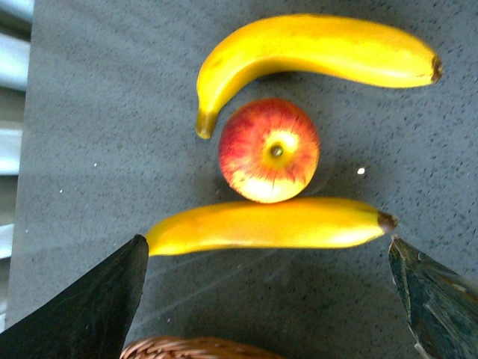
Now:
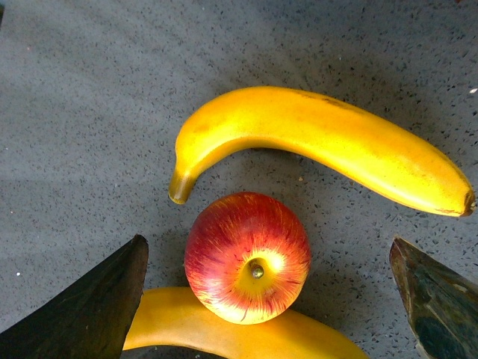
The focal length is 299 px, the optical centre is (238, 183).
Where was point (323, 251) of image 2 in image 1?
[331, 147]
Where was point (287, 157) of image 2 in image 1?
[289, 80]
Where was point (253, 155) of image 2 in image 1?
[261, 85]
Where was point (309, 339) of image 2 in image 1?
[328, 204]
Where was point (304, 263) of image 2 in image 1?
[314, 141]
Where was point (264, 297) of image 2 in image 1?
[286, 169]
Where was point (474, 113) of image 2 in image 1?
[434, 5]
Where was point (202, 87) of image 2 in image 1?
[210, 43]
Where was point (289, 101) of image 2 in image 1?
[283, 23]
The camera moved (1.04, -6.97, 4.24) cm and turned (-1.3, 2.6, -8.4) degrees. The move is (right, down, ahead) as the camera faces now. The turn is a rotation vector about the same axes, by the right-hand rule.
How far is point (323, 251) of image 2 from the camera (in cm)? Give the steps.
Match in image 1: (331, 147)
Lens distortion: small
With the camera's turn undone = (331, 147) rotated by (1.3, -2.6, 8.4) degrees = (321, 154)
Shift in y = 154 − 251 = -97 px
Pixels from centre = 154 − 183 = -29 px
Depth = (focal length × move down − pixels from centre × move ahead) ÷ shift = (299 × (-6.97) − (-29) × 4.24) ÷ (-97) = (-2084.03 − (-122.96)) ÷ (-97) = -1961.07 ÷ (-97) = 20.2 cm
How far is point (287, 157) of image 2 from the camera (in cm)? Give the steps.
Match in image 1: (289, 80)
Lens distortion: small
With the camera's turn undone = (289, 80) rotated by (1.3, -2.6, 8.4) degrees = (290, 81)
Shift in y = 81 − 157 = -76 px
Pixels from centre = 81 − 183 = -102 px
Depth = (focal length × move down − pixels from centre × move ahead) ÷ shift = (299 × (-6.97) − (-102) × 4.24) ÷ (-76) = (-2084.03 − (-432.48)) ÷ (-76) = -1651.55 ÷ (-76) = 21.7 cm
